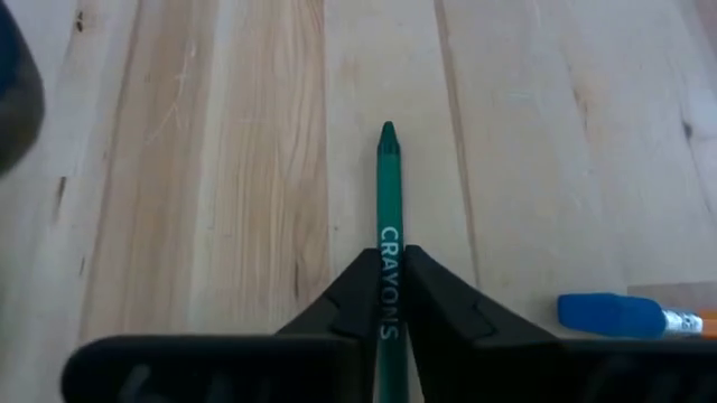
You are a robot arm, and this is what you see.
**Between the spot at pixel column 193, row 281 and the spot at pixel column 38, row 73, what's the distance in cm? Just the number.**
6.9

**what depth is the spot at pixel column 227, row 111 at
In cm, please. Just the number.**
8.5

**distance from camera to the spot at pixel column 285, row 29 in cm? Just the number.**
8.8

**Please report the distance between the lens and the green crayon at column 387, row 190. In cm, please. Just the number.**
7.8

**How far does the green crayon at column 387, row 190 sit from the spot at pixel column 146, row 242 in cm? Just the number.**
5.4

